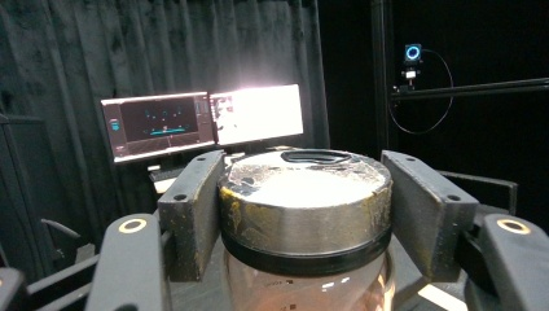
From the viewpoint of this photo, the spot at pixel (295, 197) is 8 cm away.
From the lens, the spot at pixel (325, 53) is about 163 cm away.
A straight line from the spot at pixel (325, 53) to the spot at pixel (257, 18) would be 77 cm long.
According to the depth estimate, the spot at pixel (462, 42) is 110 cm from the camera.
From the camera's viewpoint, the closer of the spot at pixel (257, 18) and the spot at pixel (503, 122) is the spot at pixel (503, 122).
